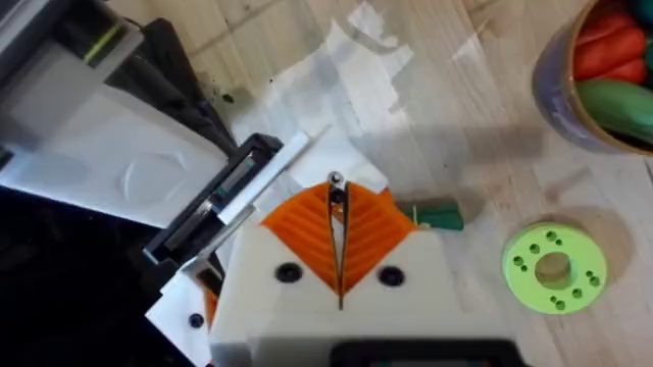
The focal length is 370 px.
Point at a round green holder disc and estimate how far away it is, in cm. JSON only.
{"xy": [561, 295], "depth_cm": 36.1}
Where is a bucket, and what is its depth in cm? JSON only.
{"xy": [561, 107], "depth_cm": 30.3}
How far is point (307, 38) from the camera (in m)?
0.403
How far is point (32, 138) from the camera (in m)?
0.143
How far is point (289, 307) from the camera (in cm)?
12.0
